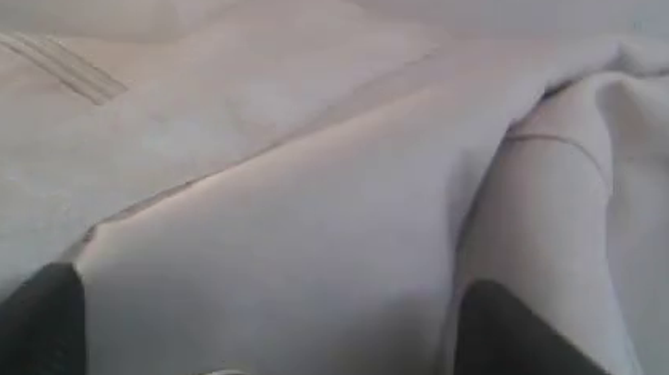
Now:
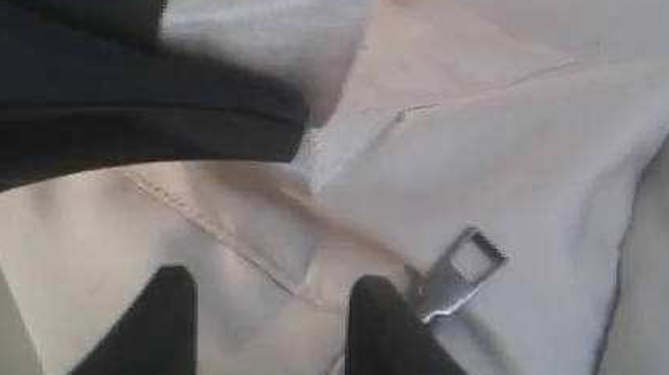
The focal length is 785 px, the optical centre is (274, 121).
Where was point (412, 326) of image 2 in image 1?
on the gripper
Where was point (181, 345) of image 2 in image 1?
on the gripper
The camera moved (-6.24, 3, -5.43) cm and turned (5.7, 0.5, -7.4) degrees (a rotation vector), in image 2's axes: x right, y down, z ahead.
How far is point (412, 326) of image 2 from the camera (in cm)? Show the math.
Match in image 1: it moves with the camera, so can't triangulate
Depth: about 10.0 cm
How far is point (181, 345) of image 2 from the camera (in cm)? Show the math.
Match in image 1: it moves with the camera, so can't triangulate
Depth: about 9.9 cm
